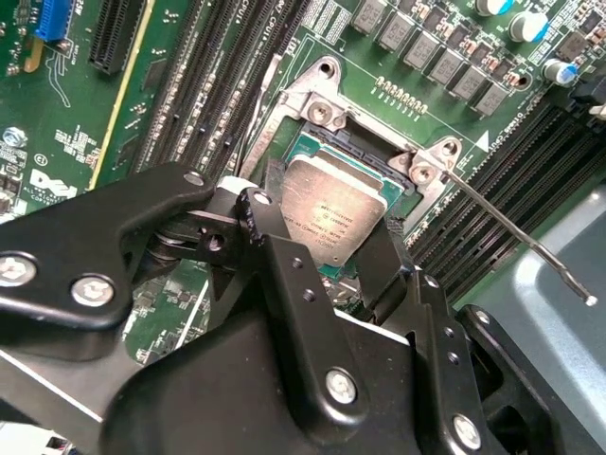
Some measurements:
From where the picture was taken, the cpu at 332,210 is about 146 mm away.
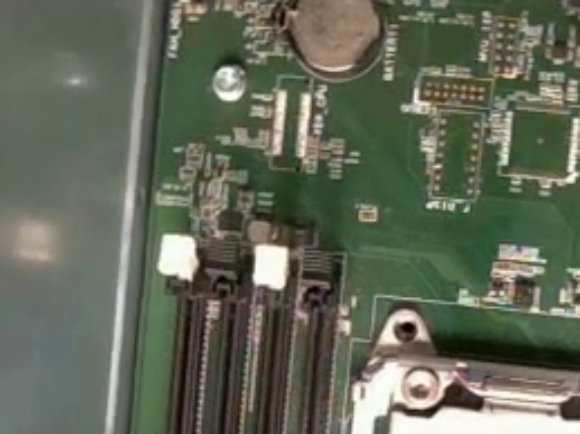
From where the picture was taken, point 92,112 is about 188 mm away.
